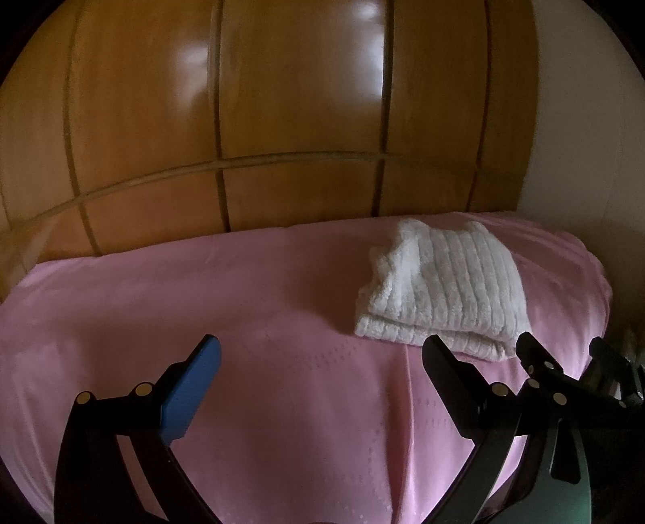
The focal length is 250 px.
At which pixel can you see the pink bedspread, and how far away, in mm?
(262, 323), 345 mm

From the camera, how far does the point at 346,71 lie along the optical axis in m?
0.423

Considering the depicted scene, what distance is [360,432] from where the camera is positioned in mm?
222

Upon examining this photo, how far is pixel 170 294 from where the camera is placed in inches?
15.63

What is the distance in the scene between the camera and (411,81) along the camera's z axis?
0.466 metres

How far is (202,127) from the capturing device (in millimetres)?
421

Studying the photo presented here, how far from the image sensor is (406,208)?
707 millimetres

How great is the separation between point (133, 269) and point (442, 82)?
3.035 feet

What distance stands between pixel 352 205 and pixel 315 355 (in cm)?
45.4

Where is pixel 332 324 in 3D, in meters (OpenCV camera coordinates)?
(0.017, 0.081, 0.348)

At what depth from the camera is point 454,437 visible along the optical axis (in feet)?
0.663

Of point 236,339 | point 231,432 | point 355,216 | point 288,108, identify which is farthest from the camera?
point 355,216

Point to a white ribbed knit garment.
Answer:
(444, 286)

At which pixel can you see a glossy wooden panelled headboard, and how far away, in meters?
(302, 121), 0.477 meters

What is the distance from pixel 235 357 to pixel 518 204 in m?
1.241

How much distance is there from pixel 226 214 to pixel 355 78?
1.469 feet

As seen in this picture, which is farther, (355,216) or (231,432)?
(355,216)

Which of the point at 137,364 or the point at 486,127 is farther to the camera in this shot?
the point at 486,127

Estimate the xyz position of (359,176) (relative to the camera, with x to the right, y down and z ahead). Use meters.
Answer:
(0.098, -0.233, 0.606)

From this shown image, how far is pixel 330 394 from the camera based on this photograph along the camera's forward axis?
0.261 metres
